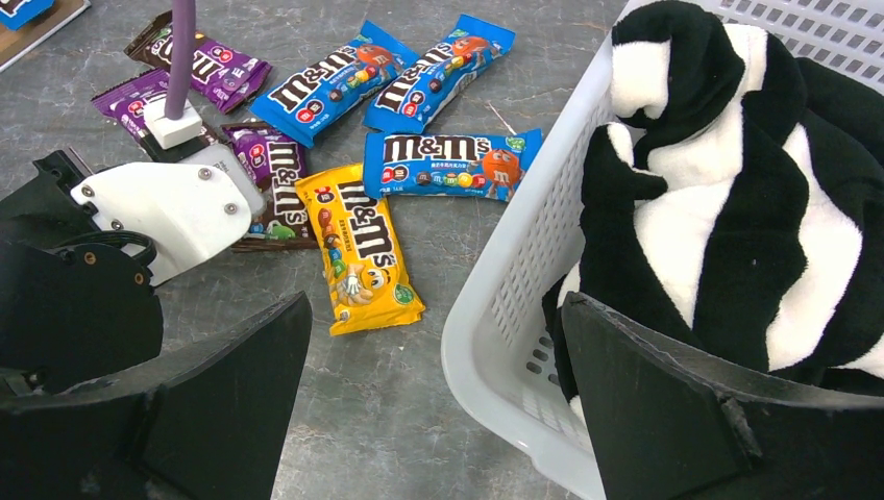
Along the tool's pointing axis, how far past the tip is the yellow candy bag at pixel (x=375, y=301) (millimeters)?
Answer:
Roughly 80 millimeters.
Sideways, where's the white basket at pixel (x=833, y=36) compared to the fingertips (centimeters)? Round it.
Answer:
Right by 26 centimeters.
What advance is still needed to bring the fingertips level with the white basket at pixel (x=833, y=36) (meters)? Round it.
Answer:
Roughly 0.22 meters.
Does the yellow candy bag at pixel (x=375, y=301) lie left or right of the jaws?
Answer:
Left.
